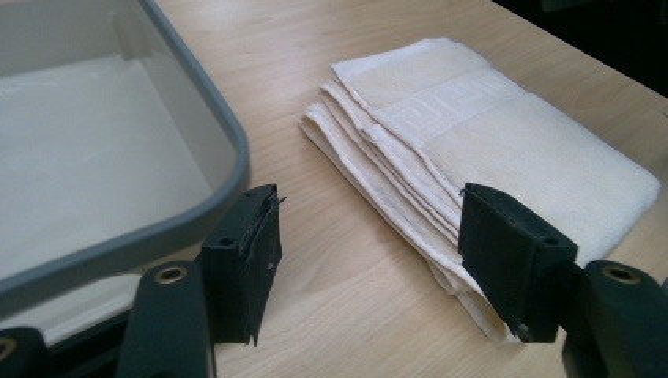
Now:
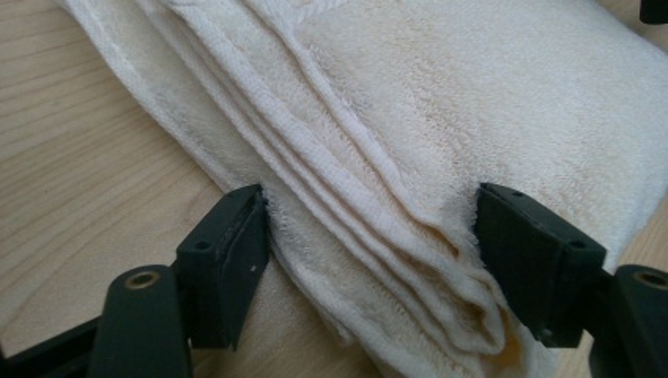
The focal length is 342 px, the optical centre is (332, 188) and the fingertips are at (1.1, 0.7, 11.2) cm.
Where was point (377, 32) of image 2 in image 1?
[460, 147]
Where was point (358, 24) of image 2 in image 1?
[449, 143]
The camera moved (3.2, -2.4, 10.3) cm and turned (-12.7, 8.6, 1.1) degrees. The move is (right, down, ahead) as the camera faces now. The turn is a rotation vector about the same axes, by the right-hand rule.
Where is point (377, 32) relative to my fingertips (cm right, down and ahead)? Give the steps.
Same point in image 1: (460, 147)
Lens distortion: small, but the shift is too small to rely on once the turn is undone
Depth by eye ≈ 10.3 cm
Right of the camera = (x - centre x) × depth / focal length = (377 - 332) × 10.3 / 342 = 1.4 cm
Down from the camera = (y - centre y) × depth / focal length = (32 - 188) × 10.3 / 342 = -4.7 cm
Offset = (right, down, depth) - fingertips = (1.4, -4.7, 10.3) - (1.1, 0.7, 11.2) = (0.3, -5.4, -0.9) cm
Is that point where the fingertips would close? no
